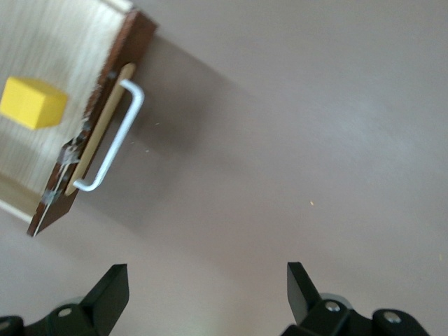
Estimate the vertical offset, in the gripper frame, from the end-effector axis to the handle.
=> Just 13.3 cm up.
Lining up with the yellow block — what's the left/right and up/down move for the gripper?
=> Move 22.9 cm left and 12.2 cm up to align with the yellow block.
quick check: the handle left or right of the tool tip
=> left
from the fingertips, is the drawer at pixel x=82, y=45 under 86 cm away
=> Yes.
What distance along the pointing axis separates the jaws from the yellow block?
=> About 19.0 cm, forward only.
Give the along-axis distance from the fingertip plane to the handle.
=> Approx. 19.7 cm.
